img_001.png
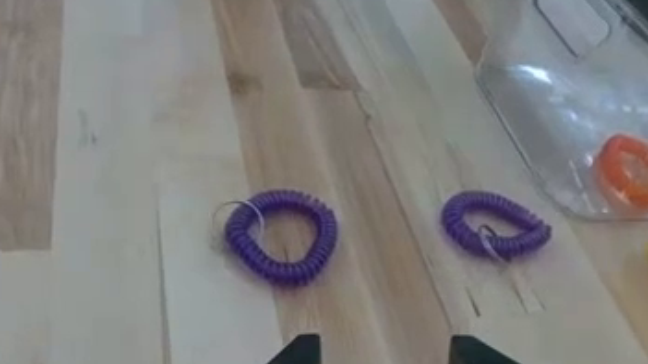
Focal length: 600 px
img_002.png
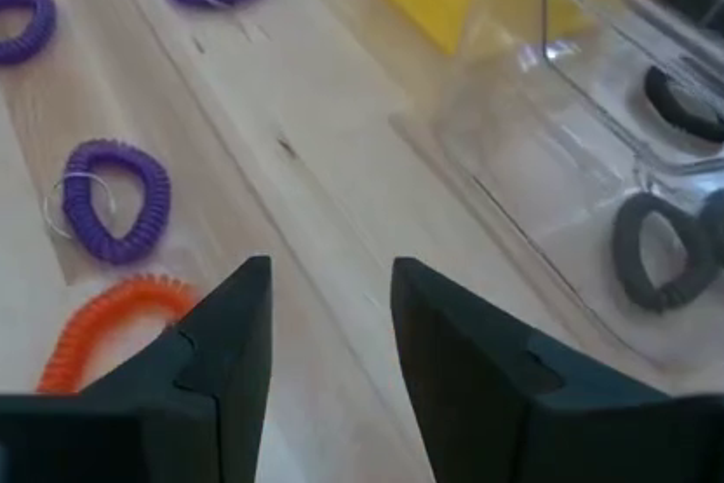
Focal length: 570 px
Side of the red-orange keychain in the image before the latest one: right.
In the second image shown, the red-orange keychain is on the left.
